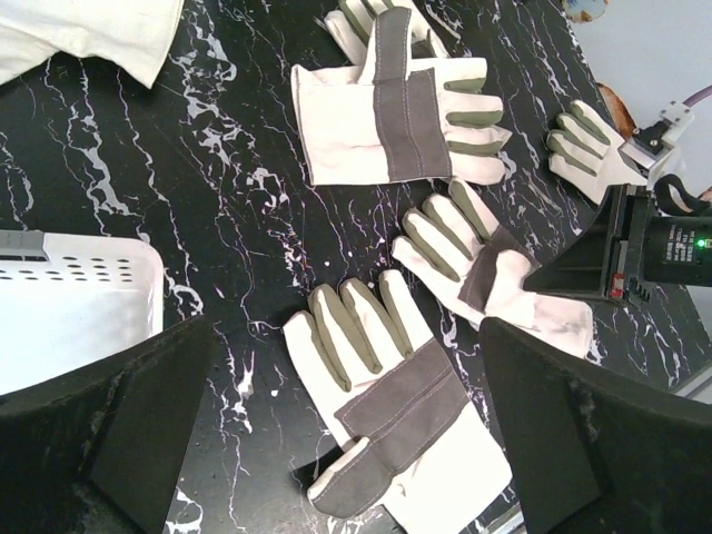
Which is at a greater distance from the camera, the surface at 664,483 or the surface at 267,480? Reply in plain English.
Answer:
The surface at 267,480.
I want to know how far the surface at 620,426 is from the camera. (in mm) Roughly is fine. Reply in plain English.
Answer:
About 72 millimetres from the camera.
Find the distance between the surface at 145,293 and the camera. (in mm) Roughly is fine. Reply in plain English.
Answer:
Estimated at 332 millimetres.
From the camera, how far is the surface at 373,128? (in mm) Roughly is fine. Reply in plain English.
Answer:
Roughly 465 millimetres from the viewpoint.
Give me the range from the camera to the surface at 603,421. (in mm) Roughly is fine. Reply in plain English.
Answer:
That's 77 millimetres.
